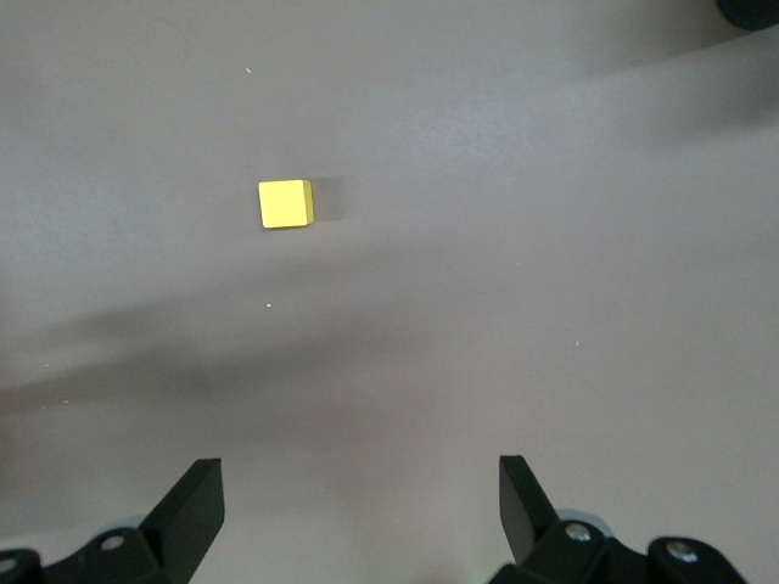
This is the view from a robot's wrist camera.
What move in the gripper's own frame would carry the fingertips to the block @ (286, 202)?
Left by 10.1 centimeters, up by 11.8 centimeters, forward by 36.5 centimeters
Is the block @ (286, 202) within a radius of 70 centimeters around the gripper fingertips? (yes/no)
Yes
